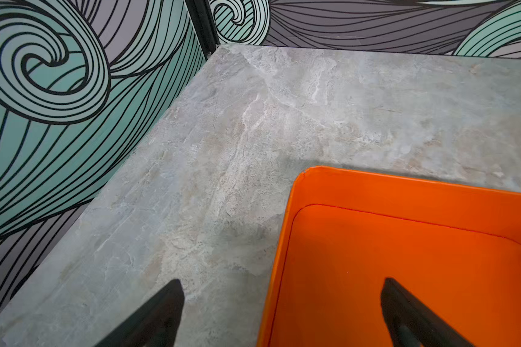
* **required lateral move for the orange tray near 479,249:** Right
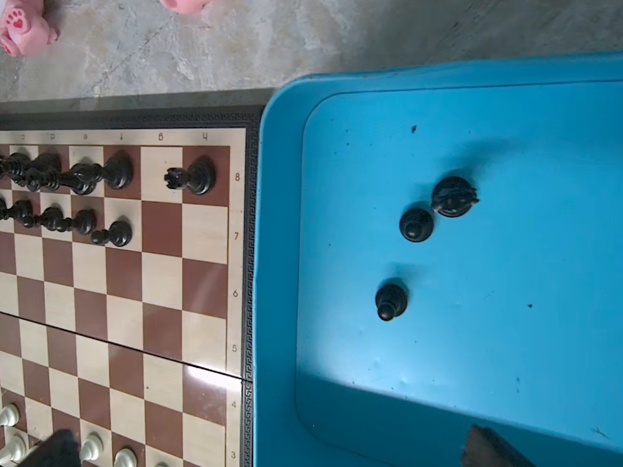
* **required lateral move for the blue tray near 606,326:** Right
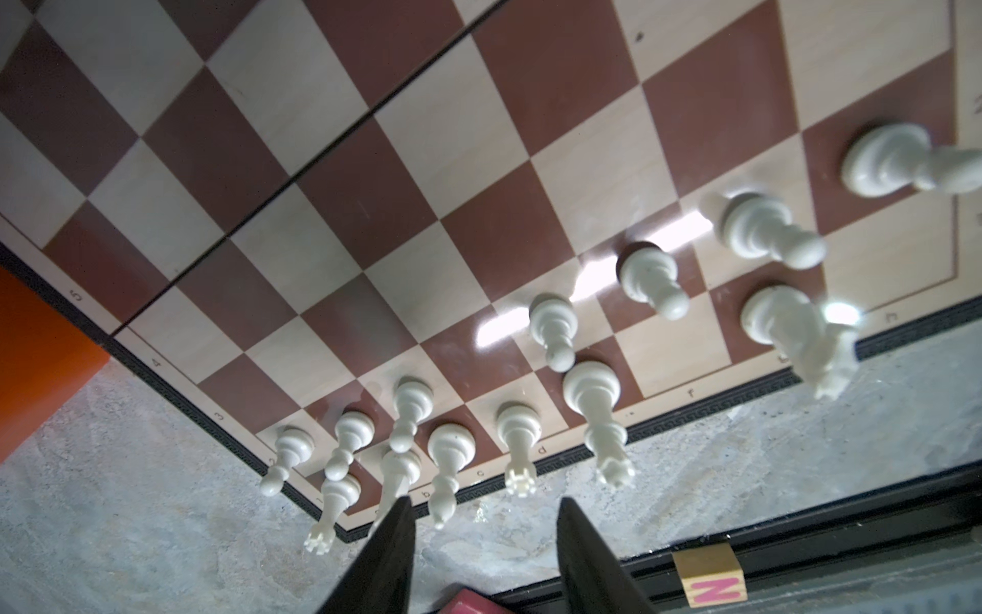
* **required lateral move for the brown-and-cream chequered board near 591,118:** Right
